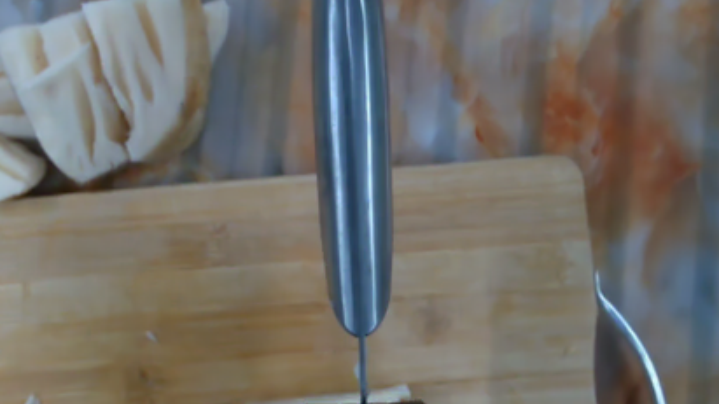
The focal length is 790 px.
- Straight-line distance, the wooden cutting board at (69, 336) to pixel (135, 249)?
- 4.9 cm.
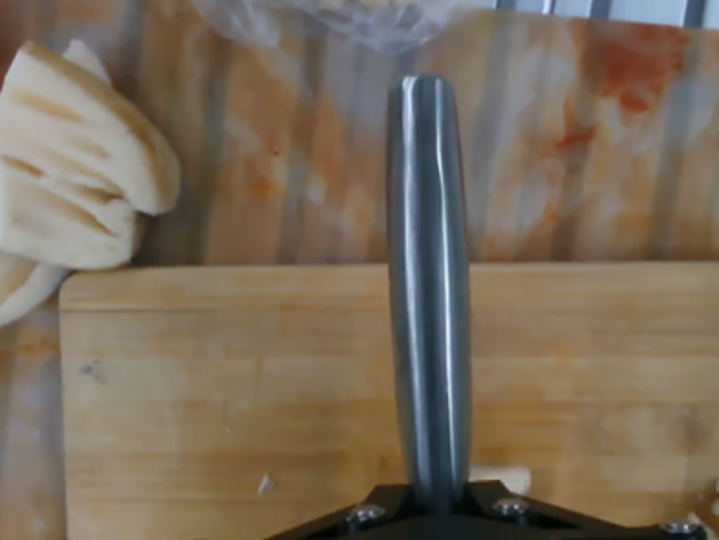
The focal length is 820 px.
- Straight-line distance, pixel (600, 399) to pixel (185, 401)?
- 17.7 cm.
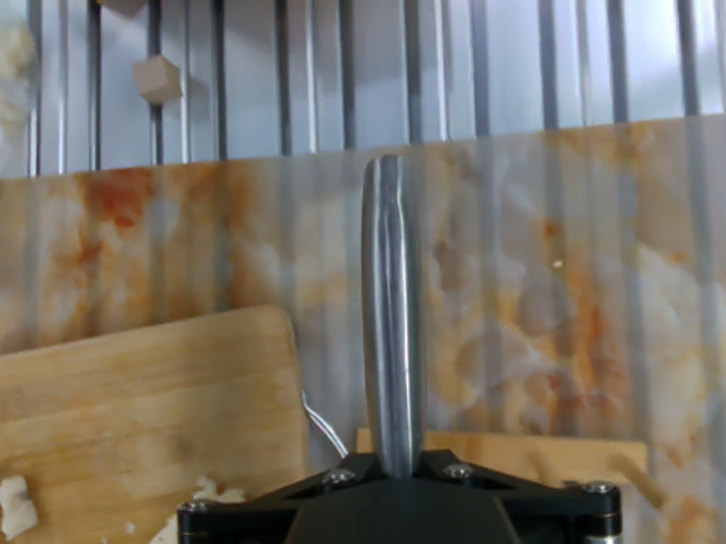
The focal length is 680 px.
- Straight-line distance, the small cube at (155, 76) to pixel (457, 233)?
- 20.3 cm.
